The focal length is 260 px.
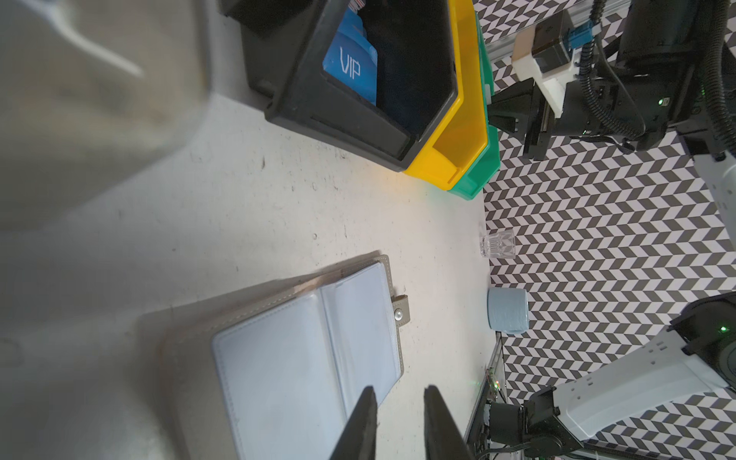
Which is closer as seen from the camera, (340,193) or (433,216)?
(340,193)

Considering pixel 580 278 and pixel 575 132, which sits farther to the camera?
pixel 580 278

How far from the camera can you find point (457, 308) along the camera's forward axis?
1.372 ft

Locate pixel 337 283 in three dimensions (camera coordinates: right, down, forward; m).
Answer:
(-0.033, 0.020, 0.158)

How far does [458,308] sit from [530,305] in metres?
0.433

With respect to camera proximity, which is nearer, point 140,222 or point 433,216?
point 140,222

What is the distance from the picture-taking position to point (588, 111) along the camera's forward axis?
0.291 m

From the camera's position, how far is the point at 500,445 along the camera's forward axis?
470mm

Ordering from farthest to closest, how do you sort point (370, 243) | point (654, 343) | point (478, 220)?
1. point (478, 220)
2. point (654, 343)
3. point (370, 243)

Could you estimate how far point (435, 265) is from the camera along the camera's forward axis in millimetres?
343

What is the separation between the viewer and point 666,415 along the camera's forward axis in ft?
2.067

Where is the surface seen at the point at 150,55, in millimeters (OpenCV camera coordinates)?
(-88, -67, 95)

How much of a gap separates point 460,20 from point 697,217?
2.261ft

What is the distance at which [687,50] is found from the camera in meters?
0.244

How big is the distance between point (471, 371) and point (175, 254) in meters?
0.469

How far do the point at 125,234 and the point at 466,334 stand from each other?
0.451 meters

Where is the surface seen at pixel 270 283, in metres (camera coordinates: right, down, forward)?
(-0.062, 0.016, 0.130)

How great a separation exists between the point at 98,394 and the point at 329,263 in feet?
0.355

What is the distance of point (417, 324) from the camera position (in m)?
0.281

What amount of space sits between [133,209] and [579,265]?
2.732 ft

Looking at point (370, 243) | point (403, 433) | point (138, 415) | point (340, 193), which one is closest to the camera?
point (138, 415)

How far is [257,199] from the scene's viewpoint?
127 mm

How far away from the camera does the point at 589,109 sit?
0.947ft
